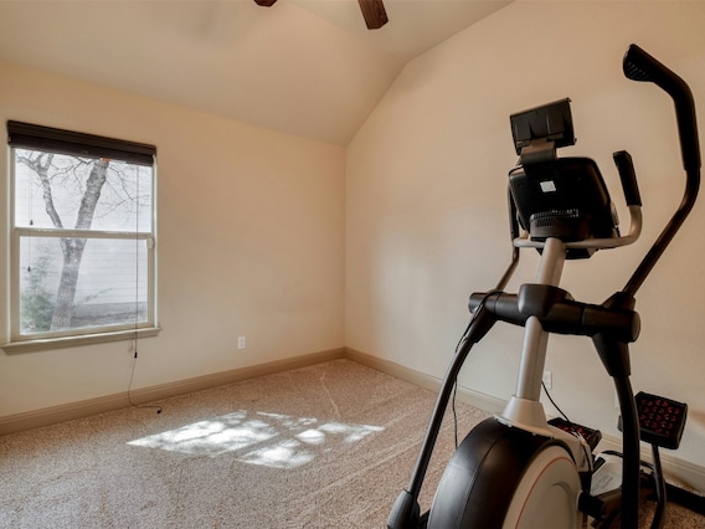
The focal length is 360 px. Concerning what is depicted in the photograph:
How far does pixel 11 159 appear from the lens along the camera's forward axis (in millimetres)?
2201

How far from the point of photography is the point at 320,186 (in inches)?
147

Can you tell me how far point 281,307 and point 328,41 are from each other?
92.1 inches

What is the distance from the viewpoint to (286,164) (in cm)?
347

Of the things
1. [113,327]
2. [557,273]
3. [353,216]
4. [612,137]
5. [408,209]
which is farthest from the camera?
[353,216]

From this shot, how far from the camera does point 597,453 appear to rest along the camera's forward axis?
6.70ft

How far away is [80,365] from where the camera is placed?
2.41 m

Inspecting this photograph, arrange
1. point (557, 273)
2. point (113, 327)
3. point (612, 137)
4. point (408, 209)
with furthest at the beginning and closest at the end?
1. point (408, 209)
2. point (113, 327)
3. point (612, 137)
4. point (557, 273)

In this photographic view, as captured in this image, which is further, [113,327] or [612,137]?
[113,327]

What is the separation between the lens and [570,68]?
2.26m

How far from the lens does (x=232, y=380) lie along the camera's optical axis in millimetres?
3131

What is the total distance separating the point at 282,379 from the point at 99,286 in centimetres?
166

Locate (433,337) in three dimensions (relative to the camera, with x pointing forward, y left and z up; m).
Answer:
(3.05, -0.68, -0.61)

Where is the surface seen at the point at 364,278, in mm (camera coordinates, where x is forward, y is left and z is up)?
(3730, -115, -149)

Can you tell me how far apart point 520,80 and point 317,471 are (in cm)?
277

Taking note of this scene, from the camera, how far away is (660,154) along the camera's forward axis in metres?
1.96

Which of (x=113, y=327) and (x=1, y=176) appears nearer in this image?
(x=1, y=176)

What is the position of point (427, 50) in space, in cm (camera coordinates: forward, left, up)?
(308, -63, 182)

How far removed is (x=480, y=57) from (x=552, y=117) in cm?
198

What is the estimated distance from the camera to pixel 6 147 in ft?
7.03

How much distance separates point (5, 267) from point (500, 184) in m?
3.31

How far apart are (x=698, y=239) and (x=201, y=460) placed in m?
2.84

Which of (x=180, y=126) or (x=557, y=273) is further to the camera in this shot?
(x=180, y=126)
